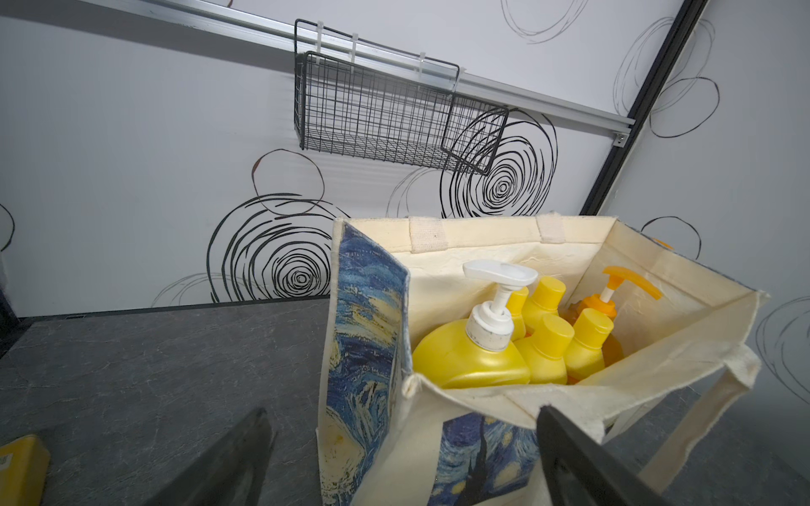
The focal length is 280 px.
Viewed through the wrist-mounted camera, the bag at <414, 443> is displaced vertically from the gripper's boresight by 98 millimeters down.
To be in line with the yellow pump bottle at <468, 355>, the fingertips should slide 53 millimeters to the right.
Right now, the white pump is 145 millimeters from the gripper tips.
Laterally, the bag lies away from the gripper tips by 8 millimeters to the right.
